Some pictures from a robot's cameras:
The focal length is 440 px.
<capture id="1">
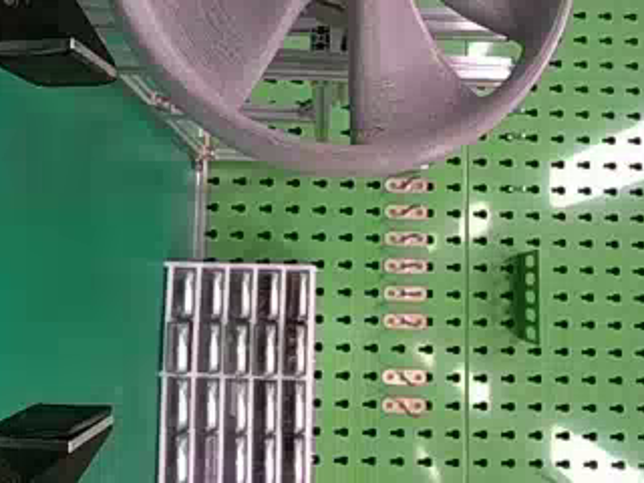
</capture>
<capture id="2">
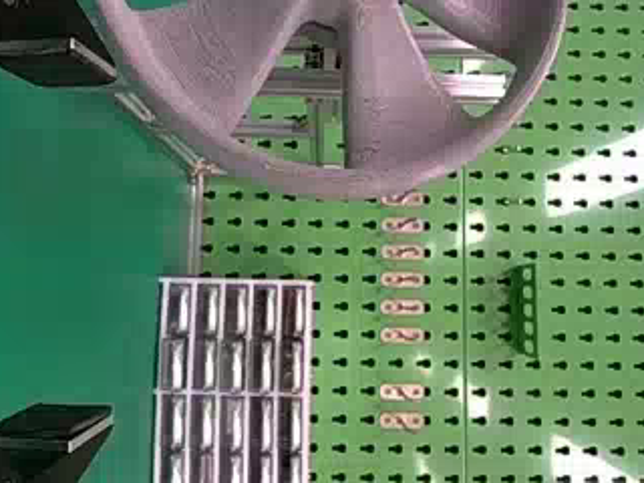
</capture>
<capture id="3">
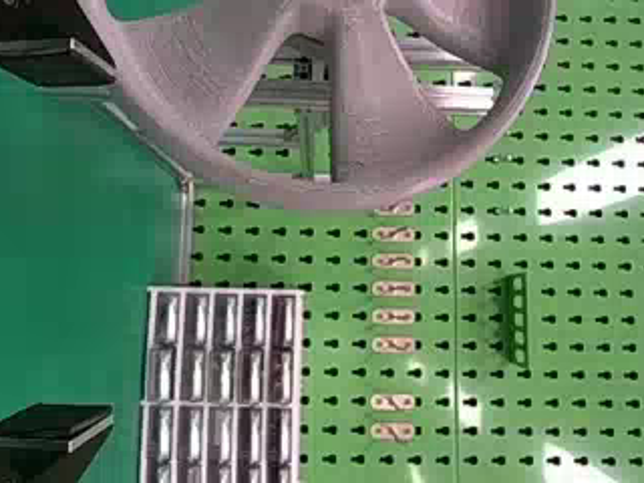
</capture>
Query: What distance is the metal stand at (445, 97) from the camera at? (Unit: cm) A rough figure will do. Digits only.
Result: 38
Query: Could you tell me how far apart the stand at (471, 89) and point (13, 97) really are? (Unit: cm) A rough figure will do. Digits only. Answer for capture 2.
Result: 37
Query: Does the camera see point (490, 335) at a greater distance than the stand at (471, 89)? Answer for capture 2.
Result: yes
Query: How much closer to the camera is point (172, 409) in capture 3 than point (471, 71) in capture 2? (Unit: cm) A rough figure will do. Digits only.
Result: 22
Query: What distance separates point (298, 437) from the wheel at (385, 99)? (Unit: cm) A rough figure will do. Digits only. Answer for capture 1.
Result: 50
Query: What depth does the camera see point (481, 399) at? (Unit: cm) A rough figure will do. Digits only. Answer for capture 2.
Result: 75
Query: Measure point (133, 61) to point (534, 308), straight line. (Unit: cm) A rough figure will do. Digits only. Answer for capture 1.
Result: 68
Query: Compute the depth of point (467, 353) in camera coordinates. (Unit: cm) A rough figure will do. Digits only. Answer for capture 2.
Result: 76
